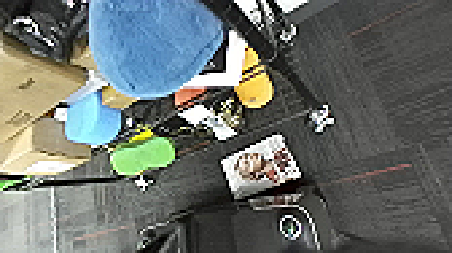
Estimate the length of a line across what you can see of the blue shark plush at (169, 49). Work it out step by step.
Actual size ≈ 13.6 cm
Edges: (92, 49), (216, 49)
Size in pixels = 216 − 92 = 124 px
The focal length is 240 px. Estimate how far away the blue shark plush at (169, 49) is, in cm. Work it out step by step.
Distance = focal length × actual size ÷ size in pixels = 240 × 13.6 ÷ 124 = 26.3 cm
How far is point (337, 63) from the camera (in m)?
0.851
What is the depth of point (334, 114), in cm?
84.1
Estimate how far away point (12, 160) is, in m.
0.491
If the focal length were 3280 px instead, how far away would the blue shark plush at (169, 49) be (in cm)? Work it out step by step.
Distance = focal length × actual size ÷ size in pixels = 3280 × 13.6 ÷ 124 = 359.7 cm
